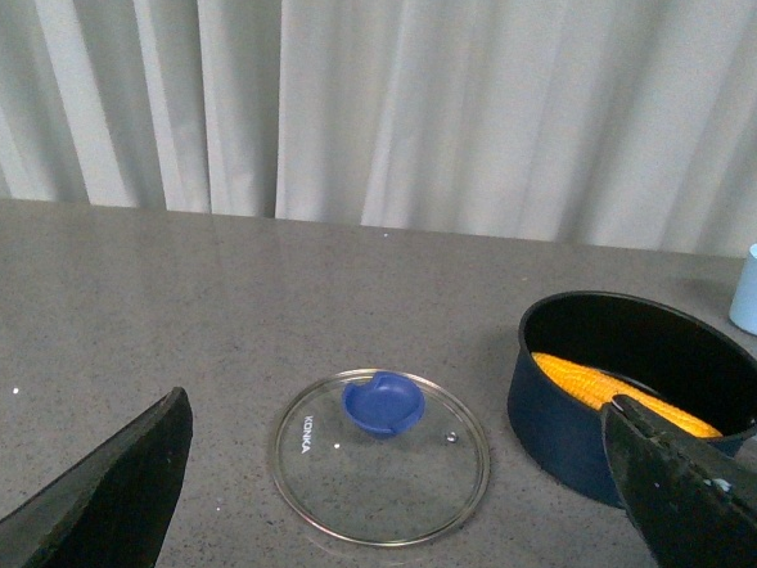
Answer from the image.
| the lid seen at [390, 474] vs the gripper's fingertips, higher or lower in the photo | lower |
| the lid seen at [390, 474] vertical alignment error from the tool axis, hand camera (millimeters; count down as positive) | 232 |
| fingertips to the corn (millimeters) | 328 |
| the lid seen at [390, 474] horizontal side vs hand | right |
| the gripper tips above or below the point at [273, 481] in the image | above |
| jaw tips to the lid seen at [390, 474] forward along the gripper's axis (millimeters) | 188 |
